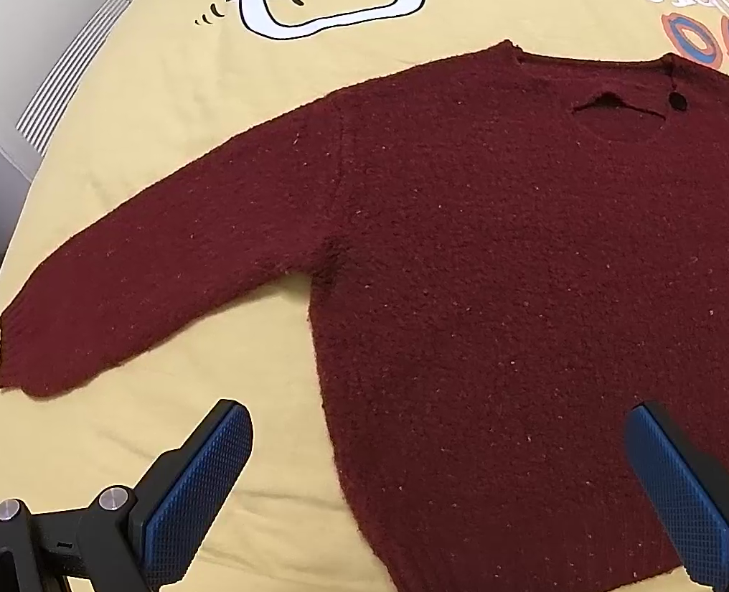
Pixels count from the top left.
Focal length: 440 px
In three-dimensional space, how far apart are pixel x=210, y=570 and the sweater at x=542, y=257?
~324 mm
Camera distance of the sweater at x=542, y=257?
~283 mm
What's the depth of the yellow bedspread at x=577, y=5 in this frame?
~390 mm
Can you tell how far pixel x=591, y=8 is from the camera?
~384 mm
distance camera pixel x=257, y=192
~351 mm
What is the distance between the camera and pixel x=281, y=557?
~251 mm
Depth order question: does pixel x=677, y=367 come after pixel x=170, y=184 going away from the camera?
no
